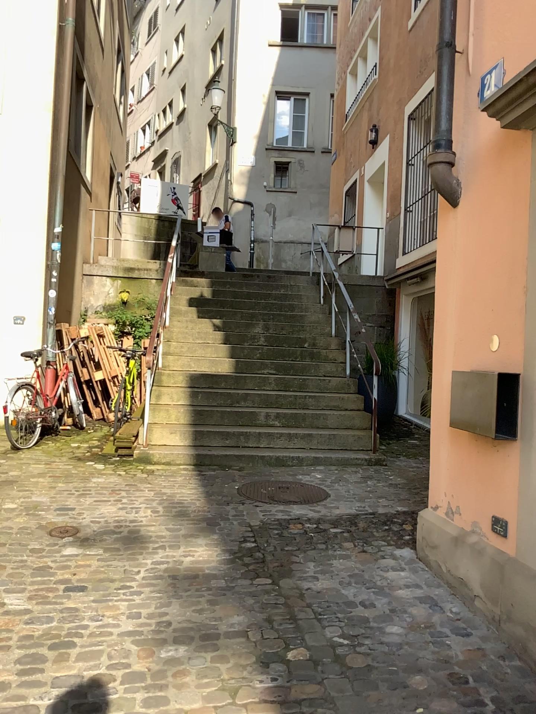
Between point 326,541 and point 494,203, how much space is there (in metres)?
2.10

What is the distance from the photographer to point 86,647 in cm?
234

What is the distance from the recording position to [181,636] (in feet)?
8.00

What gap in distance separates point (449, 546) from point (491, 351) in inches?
39.7

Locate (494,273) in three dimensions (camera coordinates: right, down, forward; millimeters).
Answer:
(1054, -382, 2775)

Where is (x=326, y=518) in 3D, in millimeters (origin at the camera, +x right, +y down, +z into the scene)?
(382, 1091, 3941)

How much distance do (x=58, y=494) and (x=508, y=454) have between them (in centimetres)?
316

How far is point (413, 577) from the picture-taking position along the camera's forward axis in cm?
307

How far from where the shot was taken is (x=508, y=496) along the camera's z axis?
2.57 metres

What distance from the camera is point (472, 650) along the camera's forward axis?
2395mm

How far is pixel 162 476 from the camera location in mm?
4812

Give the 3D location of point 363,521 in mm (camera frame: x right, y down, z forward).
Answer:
(614, 1093, 3883)

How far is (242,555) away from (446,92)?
2803 mm

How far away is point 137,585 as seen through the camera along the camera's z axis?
2873 mm

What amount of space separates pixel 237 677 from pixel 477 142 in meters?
2.61

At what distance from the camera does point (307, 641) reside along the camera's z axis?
2.43m

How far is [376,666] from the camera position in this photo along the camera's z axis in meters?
2.27
